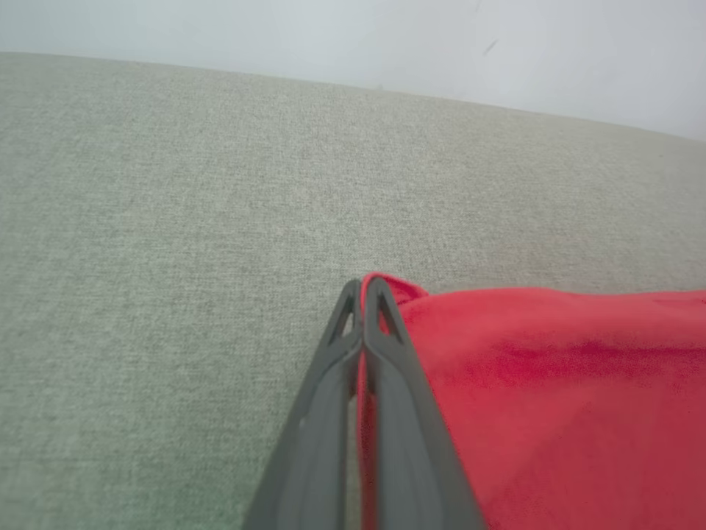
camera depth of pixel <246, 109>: 0.217 meters
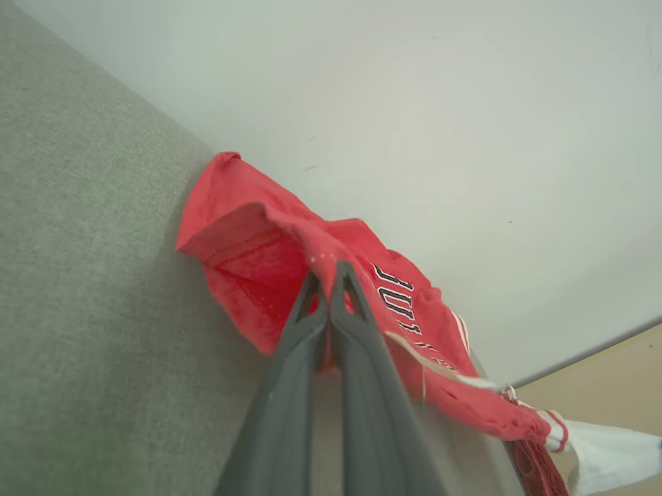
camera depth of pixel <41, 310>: 0.121 meters
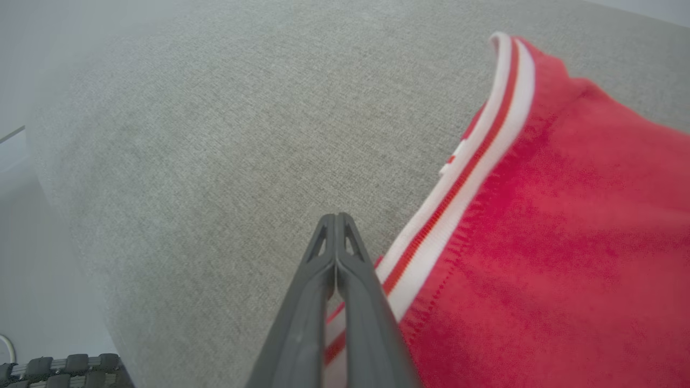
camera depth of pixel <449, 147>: 0.127 meters
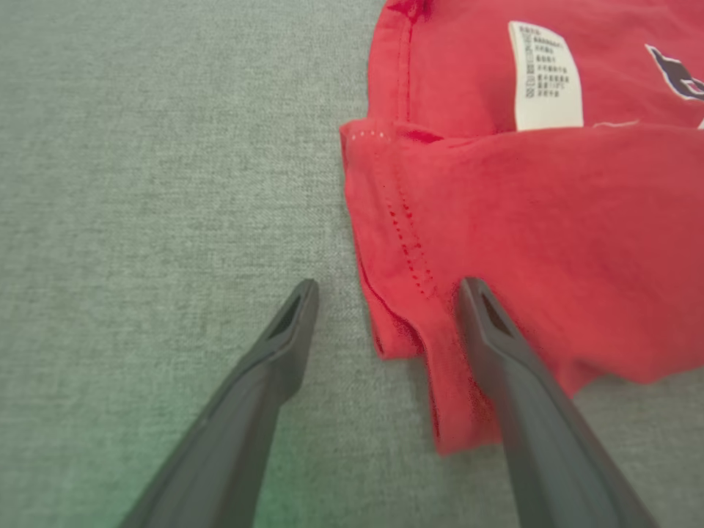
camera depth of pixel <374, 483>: 0.083 meters
